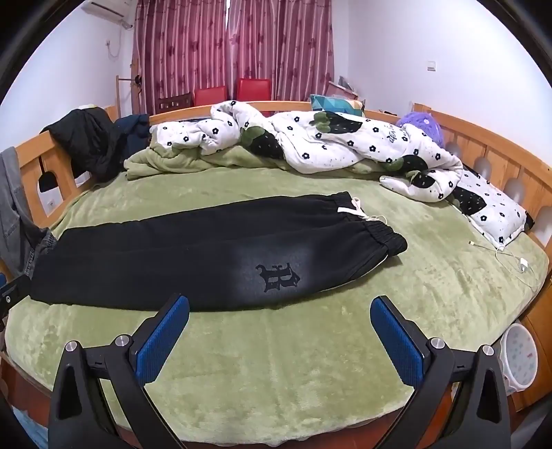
The spot at pixel (197, 67) is more remote from the camera than the spot at pixel (192, 168) by 85.9 cm.
As far as I can tell, the spot at pixel (294, 291) is 33.9 cm from the camera.
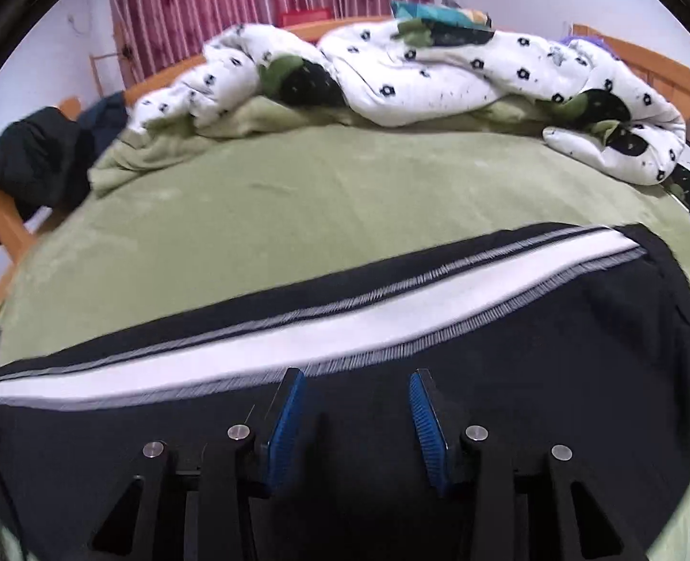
As far as I can tell, the spot at pixel (257, 229) is 30.6 cm from the camera.
